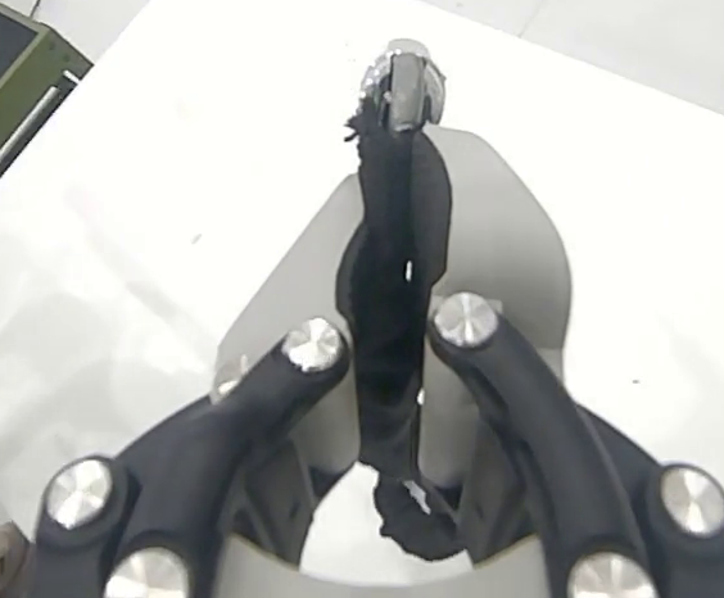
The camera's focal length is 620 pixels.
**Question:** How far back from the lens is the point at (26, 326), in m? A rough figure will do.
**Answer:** The depth is 0.61 metres.

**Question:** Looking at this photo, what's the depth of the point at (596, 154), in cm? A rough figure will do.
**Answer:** Approximately 49 centimetres.

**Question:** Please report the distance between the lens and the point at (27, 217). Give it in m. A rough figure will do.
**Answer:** The depth is 0.64 metres.

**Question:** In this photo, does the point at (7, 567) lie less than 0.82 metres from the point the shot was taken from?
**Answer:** No.

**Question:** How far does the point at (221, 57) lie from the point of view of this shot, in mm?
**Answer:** Its depth is about 625 millimetres.

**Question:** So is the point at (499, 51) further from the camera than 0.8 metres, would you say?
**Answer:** No.

